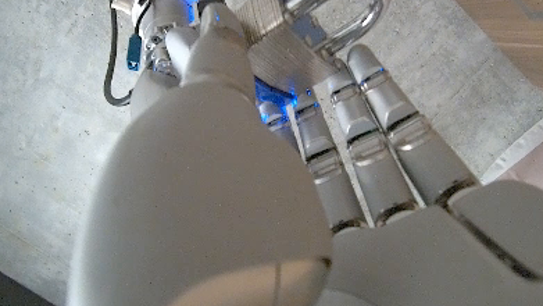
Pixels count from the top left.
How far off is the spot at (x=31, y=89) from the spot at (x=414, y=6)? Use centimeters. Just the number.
110.8

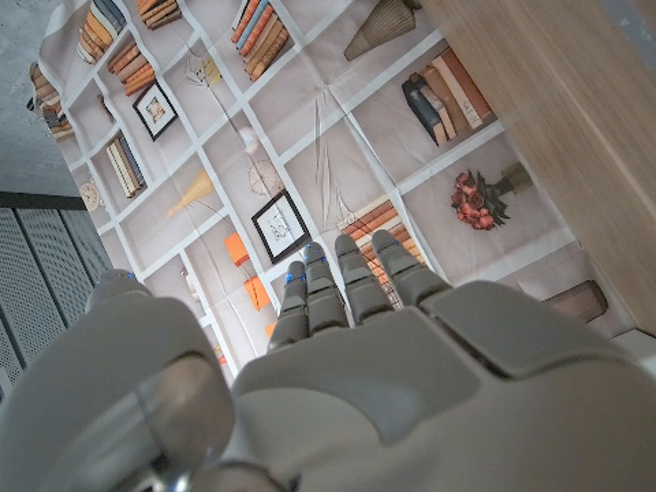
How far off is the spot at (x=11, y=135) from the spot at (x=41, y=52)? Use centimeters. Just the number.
50.9

